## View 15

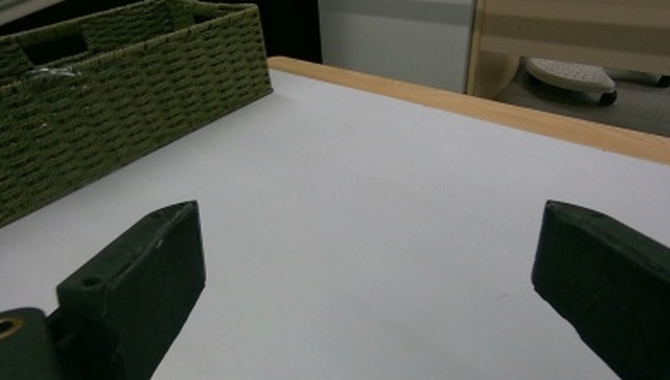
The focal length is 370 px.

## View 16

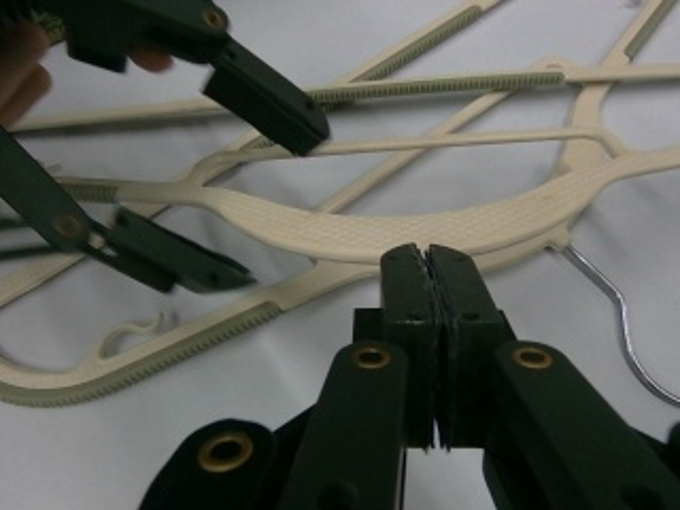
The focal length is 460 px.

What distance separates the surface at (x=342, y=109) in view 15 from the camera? 0.49 metres
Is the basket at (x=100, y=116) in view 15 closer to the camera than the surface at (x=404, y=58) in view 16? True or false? False
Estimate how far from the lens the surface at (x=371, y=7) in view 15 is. 1.57 metres
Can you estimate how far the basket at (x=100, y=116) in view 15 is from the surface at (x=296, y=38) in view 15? 1.17 metres
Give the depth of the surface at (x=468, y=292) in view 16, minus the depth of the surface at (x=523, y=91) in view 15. -1.69 metres
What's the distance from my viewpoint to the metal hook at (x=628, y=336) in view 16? 0.15 metres
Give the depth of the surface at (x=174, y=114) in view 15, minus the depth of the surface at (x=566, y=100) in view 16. 0.25 metres
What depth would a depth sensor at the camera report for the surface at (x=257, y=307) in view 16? 0.17 metres
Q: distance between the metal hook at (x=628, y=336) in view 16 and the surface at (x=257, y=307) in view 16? 0.13 metres
